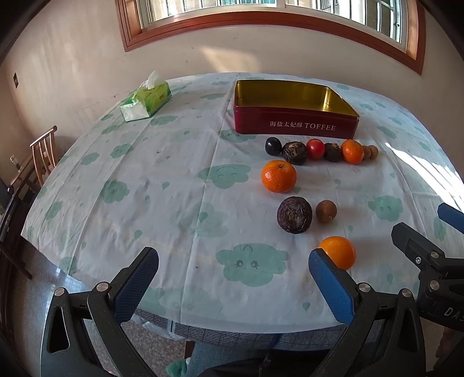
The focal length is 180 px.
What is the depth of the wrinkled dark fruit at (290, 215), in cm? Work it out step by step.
True size ≈ 3.6 cm
Endpoints: (276, 215), (312, 215)
Apparent size = 312 − 276 = 36 px
Depth = focal length × true size ÷ apparent size = 180 × 3.6 ÷ 36 = 18.0 cm
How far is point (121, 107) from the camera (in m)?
0.365
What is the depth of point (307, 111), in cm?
24.9
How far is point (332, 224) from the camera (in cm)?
18.0
